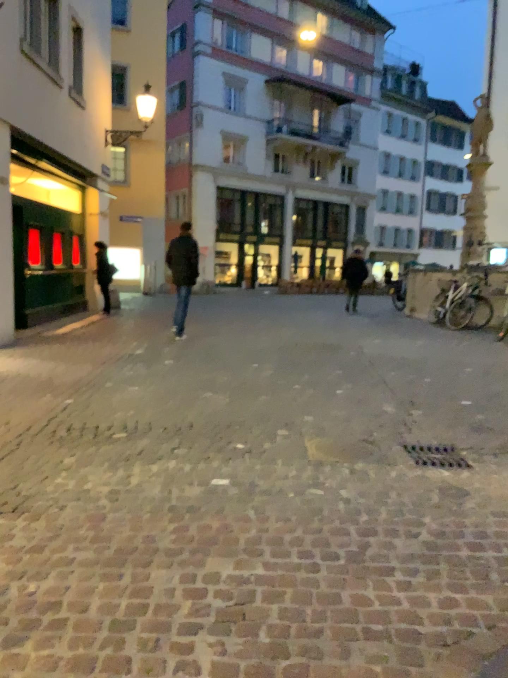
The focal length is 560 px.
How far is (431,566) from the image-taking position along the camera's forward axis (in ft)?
7.78

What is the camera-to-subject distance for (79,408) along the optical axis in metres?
4.82

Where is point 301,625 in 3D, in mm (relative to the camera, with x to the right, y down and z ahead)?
(172, 1037, 1993)

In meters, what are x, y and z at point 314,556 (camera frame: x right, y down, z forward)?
(0.27, 0.97, 2.44)

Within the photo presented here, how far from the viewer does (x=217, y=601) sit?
6.98 feet

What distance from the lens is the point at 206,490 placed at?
3162 mm

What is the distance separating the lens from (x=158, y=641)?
191 cm

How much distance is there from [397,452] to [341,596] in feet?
5.90

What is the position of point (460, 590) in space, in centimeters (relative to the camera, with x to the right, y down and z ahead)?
(81, 101, 220)

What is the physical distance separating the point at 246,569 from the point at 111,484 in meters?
1.19

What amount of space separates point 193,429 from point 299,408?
1.05 meters

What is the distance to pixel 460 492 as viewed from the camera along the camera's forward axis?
3154 millimetres

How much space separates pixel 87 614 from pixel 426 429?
9.98 feet

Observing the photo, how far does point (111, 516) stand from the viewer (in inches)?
111

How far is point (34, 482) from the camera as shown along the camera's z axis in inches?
129

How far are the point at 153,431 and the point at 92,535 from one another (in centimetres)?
159

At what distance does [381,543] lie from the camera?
2572 millimetres
